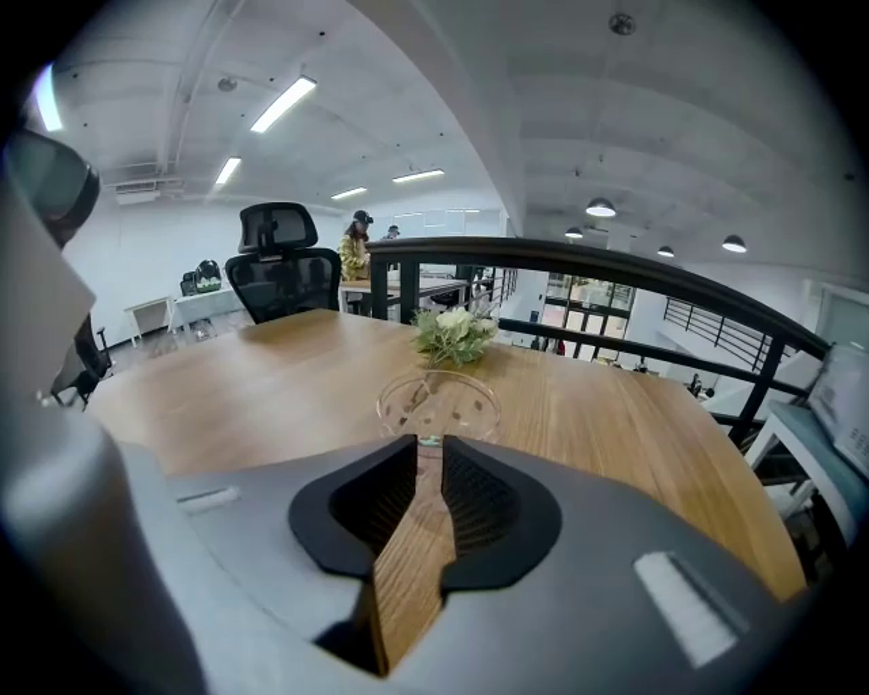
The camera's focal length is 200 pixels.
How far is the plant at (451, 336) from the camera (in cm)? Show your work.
True size: about 16.9 cm
Endpoints: (416, 340), (496, 332)
Size in pixels = sqrt((496 - 416)^2 + (340 - 332)^2) = 80 px
Depth = focal length * true size / size in pixels = 200 * 16.9 / 80 = 42.2 cm
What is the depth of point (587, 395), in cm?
29.1
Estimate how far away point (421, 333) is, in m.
0.443
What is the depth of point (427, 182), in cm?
437.5
